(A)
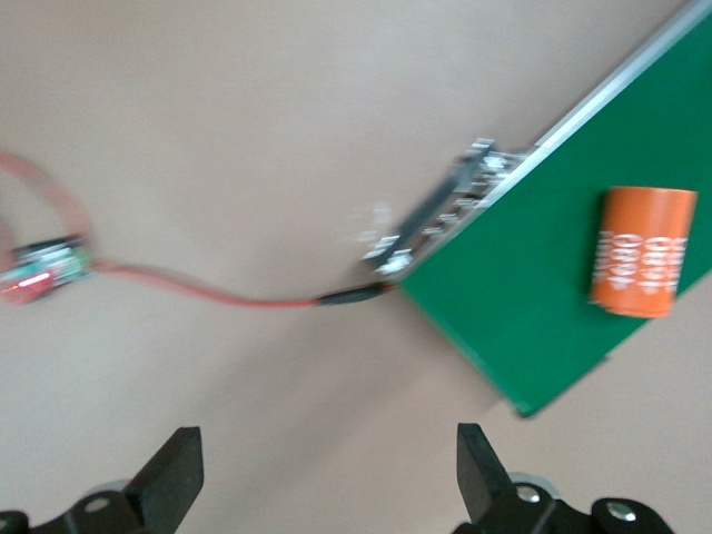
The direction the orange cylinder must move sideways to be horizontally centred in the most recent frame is left.
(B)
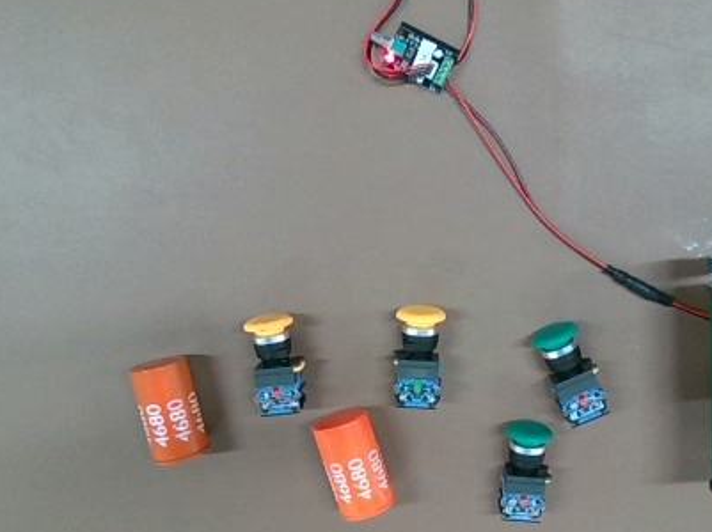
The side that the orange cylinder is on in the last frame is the left.
